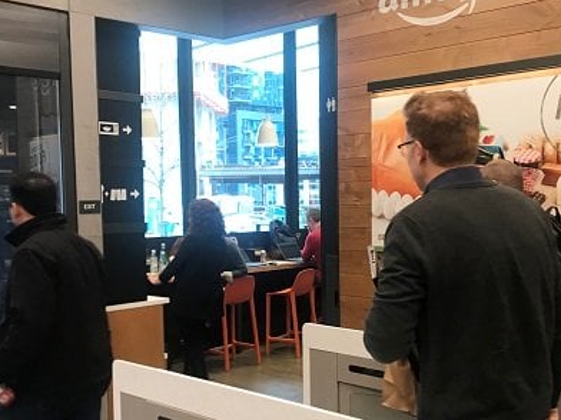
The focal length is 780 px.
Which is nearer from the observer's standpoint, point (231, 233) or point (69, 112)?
point (69, 112)

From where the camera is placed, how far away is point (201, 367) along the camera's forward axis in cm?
542

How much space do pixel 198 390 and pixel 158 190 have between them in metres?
6.04

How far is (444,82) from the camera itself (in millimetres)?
4036

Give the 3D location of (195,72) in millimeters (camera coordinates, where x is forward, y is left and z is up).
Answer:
(8182, 875, 1421)

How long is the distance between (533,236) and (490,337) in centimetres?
26

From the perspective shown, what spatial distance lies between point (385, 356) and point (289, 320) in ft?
18.7

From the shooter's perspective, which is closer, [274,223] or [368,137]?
[368,137]

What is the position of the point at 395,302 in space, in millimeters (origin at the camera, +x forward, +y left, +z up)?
(1714, -257, -206)

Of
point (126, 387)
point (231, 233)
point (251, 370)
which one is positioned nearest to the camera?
point (126, 387)

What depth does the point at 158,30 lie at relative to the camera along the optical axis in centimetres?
497

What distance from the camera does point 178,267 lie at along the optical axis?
17.7 feet

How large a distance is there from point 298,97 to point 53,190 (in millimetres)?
5684

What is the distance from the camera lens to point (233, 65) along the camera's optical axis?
850 centimetres

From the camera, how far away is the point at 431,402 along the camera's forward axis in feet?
5.79

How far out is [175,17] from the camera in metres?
5.02

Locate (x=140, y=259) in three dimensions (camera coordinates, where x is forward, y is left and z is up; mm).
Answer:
(4812, 856, -306)

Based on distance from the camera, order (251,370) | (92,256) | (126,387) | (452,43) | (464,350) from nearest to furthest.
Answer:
(464,350) < (126,387) < (92,256) < (452,43) < (251,370)

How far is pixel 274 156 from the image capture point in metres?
8.63

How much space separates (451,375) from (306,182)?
680 cm

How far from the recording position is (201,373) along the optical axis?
5421mm

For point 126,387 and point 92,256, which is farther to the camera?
point 92,256

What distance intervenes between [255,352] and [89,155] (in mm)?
2937
